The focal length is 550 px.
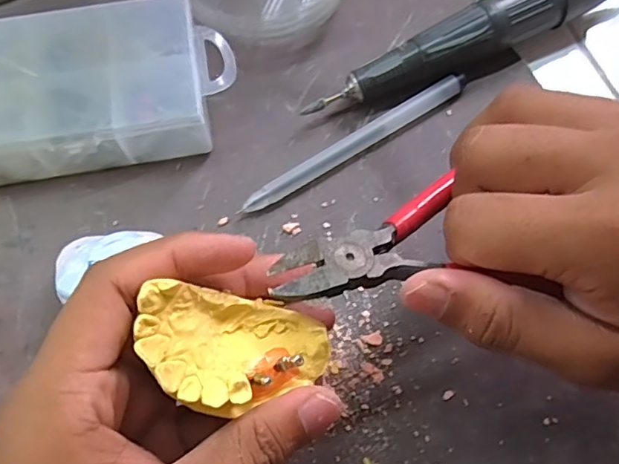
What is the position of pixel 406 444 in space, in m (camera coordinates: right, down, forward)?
(0.040, 0.088, 0.223)

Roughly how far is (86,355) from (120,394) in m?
0.018

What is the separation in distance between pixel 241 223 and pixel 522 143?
136 millimetres

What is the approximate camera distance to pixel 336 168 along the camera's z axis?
27.0cm

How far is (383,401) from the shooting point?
229 mm

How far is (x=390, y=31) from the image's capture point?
302 millimetres

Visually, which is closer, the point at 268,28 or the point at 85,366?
the point at 85,366

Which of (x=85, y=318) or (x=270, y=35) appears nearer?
(x=85, y=318)

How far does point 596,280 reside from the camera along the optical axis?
148 millimetres

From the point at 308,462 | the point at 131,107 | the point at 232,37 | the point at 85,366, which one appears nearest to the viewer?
the point at 85,366

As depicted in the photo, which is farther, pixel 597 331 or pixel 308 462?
pixel 308 462

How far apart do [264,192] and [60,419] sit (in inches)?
5.65

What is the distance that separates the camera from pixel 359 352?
0.777 feet

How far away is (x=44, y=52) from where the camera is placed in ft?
0.855

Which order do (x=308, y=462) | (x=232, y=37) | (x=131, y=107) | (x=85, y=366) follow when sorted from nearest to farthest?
1. (x=85, y=366)
2. (x=308, y=462)
3. (x=131, y=107)
4. (x=232, y=37)

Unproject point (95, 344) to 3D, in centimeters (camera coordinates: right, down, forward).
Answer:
(-5.9, 3.1, 14.9)

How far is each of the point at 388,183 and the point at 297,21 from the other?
0.102 m

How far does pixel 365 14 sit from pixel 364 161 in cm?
8.9

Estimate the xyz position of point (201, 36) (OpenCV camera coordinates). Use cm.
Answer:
(-5.1, -9.3, 27.0)

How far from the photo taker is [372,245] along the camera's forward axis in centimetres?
18.2

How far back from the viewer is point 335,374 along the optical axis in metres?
0.234

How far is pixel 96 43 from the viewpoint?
0.264 meters

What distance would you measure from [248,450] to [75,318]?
0.062 meters
